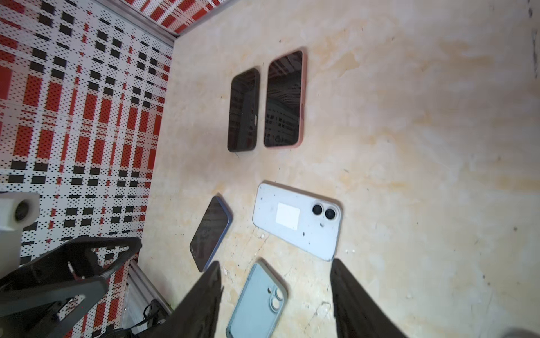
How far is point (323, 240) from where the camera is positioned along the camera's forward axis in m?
0.250

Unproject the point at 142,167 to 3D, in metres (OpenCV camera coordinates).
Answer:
(-0.454, 0.008, 0.653)

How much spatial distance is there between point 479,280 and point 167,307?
587 mm

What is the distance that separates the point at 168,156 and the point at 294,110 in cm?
43.8

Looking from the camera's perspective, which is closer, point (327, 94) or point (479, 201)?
point (479, 201)

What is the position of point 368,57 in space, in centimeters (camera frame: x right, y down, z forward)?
(12.4, -13.2, 24.7)

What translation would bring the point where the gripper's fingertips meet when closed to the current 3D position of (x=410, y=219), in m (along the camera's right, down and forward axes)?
(0.148, 0.004, 0.108)

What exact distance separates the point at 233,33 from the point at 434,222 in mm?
493

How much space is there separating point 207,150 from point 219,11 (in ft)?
1.136

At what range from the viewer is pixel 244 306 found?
1.062 feet

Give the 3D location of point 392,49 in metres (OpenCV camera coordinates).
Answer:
(0.146, -0.132, 0.231)

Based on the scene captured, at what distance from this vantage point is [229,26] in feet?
1.484

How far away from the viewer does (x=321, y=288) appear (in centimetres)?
25.2

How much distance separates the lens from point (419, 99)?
8.27 inches

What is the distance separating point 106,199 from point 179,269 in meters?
0.342

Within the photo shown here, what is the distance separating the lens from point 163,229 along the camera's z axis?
1.748 ft

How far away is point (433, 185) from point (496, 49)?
13.1 centimetres

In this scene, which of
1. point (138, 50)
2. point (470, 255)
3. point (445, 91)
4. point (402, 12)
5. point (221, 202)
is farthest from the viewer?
point (138, 50)

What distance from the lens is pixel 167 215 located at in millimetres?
531

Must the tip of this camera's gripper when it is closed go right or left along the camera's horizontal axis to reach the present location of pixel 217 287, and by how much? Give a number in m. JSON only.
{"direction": "left", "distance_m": 0.028}

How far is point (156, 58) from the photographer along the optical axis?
659 mm

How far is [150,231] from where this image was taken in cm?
58.4

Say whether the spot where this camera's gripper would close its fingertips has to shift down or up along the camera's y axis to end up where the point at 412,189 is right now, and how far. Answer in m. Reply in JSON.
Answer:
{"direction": "up", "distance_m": 0.026}

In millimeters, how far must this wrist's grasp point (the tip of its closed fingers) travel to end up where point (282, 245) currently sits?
213

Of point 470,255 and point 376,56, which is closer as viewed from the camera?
point 470,255

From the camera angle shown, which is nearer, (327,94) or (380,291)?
(380,291)

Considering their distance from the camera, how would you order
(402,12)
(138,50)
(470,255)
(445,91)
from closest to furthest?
1. (470,255)
2. (445,91)
3. (402,12)
4. (138,50)
